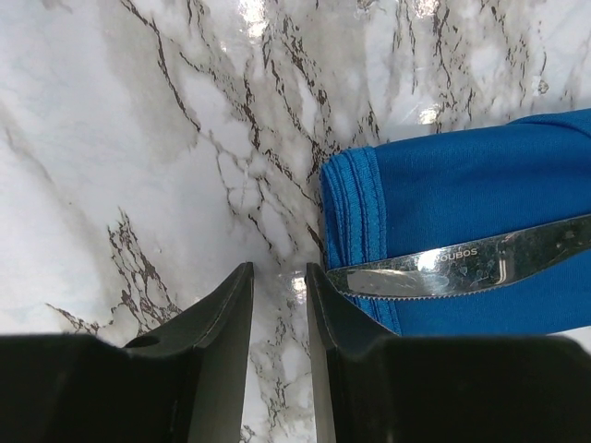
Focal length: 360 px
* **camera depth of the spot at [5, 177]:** 5 in
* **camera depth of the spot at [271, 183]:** 5 in
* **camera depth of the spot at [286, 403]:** 7 in
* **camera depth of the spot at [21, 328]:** 6 in
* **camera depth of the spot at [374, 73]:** 5 in
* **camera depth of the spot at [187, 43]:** 5 in
